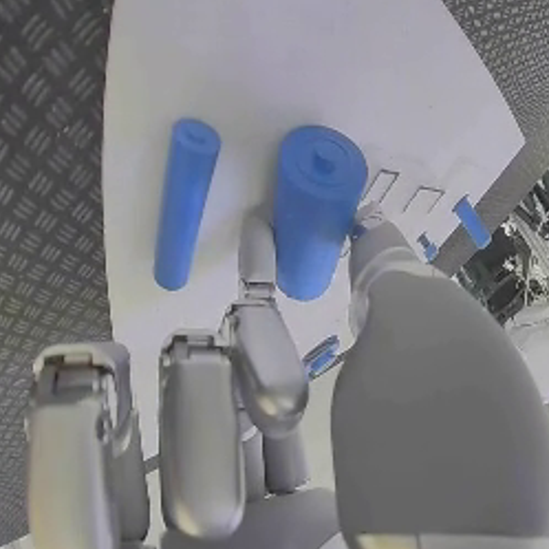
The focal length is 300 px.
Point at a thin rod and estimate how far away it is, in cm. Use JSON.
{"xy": [181, 199], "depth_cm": 7.8}
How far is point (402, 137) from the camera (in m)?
0.142
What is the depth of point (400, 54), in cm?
10.0
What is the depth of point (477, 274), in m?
1.626
